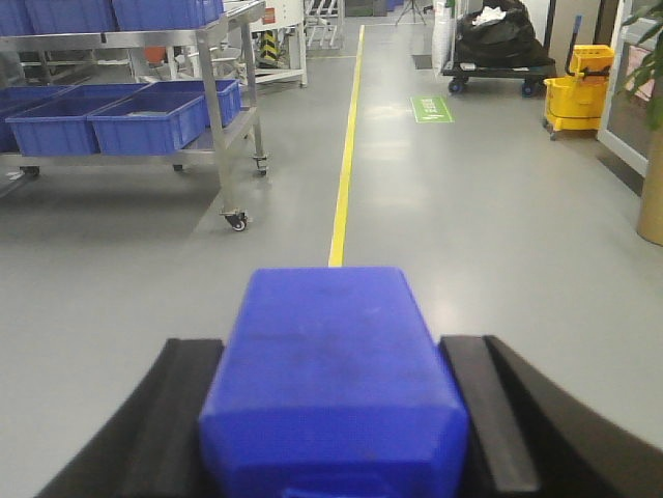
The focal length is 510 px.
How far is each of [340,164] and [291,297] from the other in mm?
2892

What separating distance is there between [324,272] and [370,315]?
0.065 ft

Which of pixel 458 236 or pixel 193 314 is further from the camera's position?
pixel 458 236

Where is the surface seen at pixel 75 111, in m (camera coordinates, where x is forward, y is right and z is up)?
(2.543, -1.249, 0.595)

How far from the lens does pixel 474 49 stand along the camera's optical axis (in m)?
4.04

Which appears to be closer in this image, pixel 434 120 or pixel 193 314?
pixel 193 314

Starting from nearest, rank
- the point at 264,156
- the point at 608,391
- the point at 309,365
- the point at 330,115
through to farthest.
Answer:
1. the point at 309,365
2. the point at 608,391
3. the point at 264,156
4. the point at 330,115

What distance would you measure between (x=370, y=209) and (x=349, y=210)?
9.8 centimetres

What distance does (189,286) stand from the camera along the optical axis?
1935 millimetres

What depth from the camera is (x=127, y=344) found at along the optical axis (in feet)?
5.44

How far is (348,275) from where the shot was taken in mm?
116

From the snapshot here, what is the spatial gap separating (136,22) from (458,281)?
153.9cm

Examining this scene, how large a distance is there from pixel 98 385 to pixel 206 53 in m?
1.20

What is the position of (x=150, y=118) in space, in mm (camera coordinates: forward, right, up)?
(2038, -705, 449)

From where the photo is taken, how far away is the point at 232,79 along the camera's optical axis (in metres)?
2.63

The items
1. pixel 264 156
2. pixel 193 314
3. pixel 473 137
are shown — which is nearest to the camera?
pixel 193 314

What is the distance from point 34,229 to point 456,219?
1.95 metres

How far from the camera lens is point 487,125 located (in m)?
3.46

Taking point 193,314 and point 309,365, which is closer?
point 309,365

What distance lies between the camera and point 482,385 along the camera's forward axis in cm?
9.2

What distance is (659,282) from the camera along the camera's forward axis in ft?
5.93

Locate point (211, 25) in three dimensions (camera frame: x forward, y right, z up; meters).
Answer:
(1.999, -0.455, 0.801)

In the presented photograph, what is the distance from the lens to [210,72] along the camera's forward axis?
1.96 m
